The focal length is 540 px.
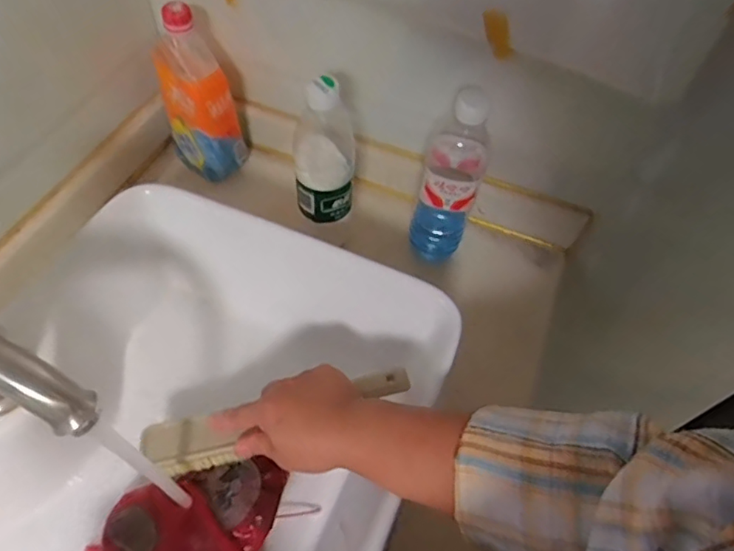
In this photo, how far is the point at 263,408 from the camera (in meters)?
0.411

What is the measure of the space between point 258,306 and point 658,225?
1.433 feet

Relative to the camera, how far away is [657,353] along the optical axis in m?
0.750

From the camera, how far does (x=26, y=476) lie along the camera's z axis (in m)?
0.447

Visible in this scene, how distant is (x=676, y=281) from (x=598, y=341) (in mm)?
172

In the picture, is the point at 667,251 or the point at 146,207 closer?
the point at 146,207

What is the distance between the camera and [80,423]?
0.322 meters

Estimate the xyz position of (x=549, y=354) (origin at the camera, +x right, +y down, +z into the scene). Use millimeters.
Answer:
(285, 123, 845)

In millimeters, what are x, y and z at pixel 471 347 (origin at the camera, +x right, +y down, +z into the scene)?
(115, 79, 597)

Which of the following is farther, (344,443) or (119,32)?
(119,32)

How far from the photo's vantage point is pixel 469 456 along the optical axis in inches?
13.34

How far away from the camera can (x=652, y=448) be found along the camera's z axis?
0.288m

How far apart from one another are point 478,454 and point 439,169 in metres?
0.349

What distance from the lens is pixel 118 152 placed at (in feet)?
2.122

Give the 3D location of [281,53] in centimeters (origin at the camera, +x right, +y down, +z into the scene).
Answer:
(-9.7, -25.3, 60.8)

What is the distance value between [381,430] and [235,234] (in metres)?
0.255

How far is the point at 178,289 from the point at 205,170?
0.172m

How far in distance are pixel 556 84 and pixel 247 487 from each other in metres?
0.440

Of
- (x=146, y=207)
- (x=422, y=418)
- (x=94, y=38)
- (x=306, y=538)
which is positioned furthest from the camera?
(x=94, y=38)

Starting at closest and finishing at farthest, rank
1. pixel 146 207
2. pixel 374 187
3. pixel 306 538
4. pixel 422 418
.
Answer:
1. pixel 422 418
2. pixel 306 538
3. pixel 146 207
4. pixel 374 187

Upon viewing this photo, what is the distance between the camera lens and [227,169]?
0.689 m

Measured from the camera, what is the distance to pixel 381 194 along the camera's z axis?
2.306 feet

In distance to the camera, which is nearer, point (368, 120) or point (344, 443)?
point (344, 443)
